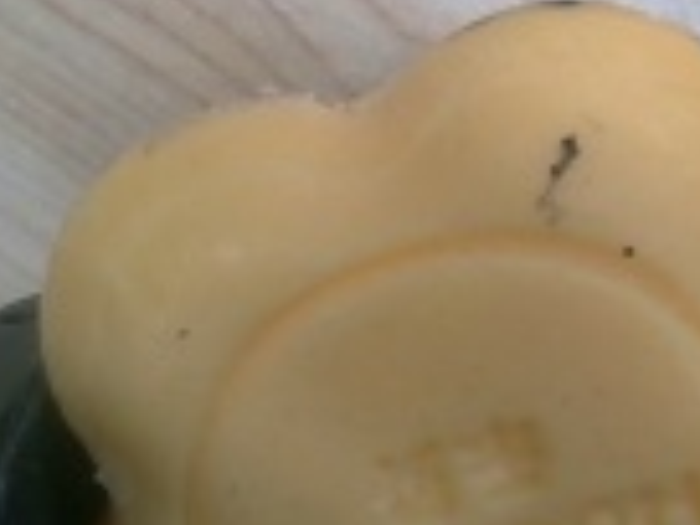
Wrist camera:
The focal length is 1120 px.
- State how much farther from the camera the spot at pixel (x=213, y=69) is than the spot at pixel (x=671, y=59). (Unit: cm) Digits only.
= 5.0
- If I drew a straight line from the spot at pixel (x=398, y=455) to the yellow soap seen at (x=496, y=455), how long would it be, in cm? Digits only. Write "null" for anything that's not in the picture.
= 0.5
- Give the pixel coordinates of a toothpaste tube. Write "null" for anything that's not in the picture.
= null
